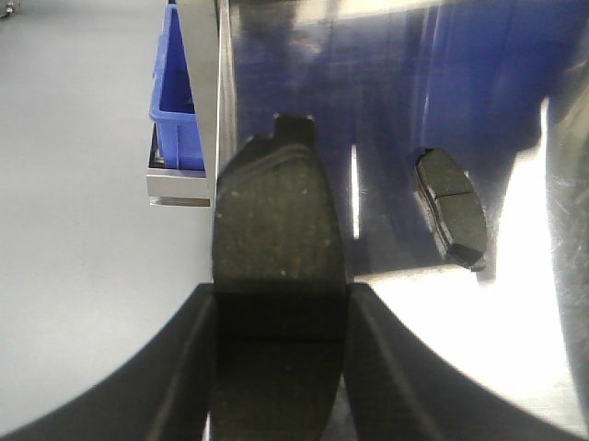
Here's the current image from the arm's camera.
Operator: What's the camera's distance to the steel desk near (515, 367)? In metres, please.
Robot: 0.284
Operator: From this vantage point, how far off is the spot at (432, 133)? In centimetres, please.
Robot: 41.3
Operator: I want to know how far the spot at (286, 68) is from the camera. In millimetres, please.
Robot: 466
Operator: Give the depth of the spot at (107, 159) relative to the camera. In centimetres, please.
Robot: 144.7
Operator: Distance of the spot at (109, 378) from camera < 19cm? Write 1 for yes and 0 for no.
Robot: 1
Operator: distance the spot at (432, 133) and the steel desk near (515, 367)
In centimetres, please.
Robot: 20.9
